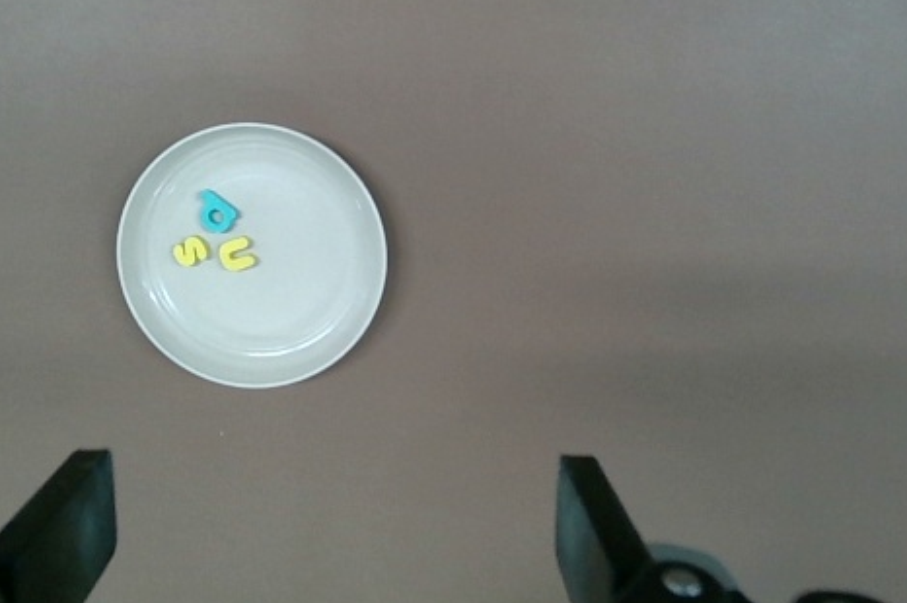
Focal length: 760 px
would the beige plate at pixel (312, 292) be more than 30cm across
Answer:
Nope
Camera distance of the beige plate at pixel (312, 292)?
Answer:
572mm
